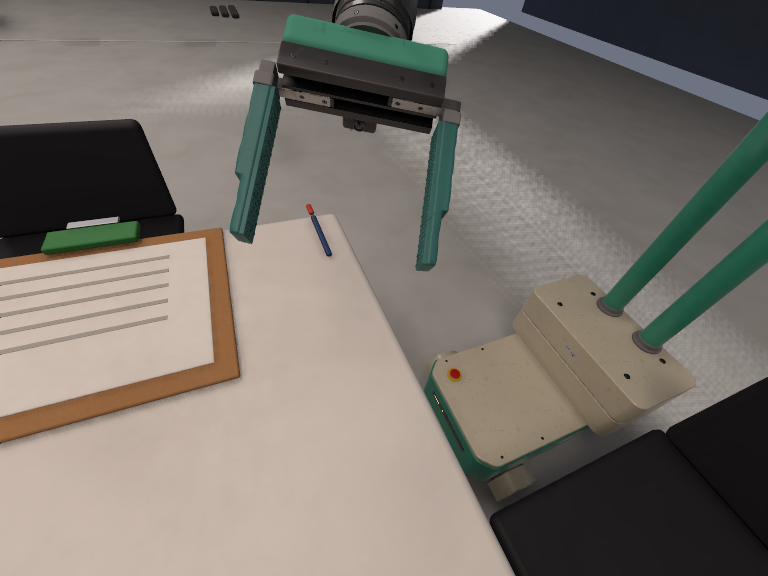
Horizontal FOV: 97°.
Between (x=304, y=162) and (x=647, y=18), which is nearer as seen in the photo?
(x=304, y=162)

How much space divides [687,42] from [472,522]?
779.7 cm

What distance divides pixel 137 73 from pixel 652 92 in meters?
5.844

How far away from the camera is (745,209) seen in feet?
8.089

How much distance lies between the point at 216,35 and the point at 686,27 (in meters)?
6.850

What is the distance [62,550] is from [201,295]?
1.072 ft

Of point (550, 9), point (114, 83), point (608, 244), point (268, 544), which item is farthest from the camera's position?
point (550, 9)

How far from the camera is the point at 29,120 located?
93.33 inches

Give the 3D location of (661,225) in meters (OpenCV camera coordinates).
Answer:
(1.816, -0.409, 2.215)

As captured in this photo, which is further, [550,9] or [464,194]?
[550,9]

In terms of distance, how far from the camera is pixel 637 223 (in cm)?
220.4

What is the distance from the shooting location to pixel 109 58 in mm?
3331

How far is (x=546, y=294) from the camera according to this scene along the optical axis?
1.093 metres

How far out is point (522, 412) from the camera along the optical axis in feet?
3.364

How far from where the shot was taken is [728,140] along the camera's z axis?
339.5cm

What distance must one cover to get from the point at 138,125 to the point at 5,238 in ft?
1.726

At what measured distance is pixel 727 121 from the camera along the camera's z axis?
3.800 meters

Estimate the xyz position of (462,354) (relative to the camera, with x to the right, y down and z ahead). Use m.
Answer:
(0.265, 0.225, 1.145)

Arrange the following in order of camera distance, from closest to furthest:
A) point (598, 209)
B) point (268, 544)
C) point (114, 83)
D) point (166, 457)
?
point (268, 544) < point (166, 457) < point (598, 209) < point (114, 83)

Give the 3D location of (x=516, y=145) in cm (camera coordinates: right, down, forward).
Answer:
(111.4, -119.8, 284.4)

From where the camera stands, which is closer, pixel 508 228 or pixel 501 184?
pixel 508 228

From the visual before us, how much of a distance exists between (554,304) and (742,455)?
20.81 inches

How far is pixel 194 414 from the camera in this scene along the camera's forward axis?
432 millimetres
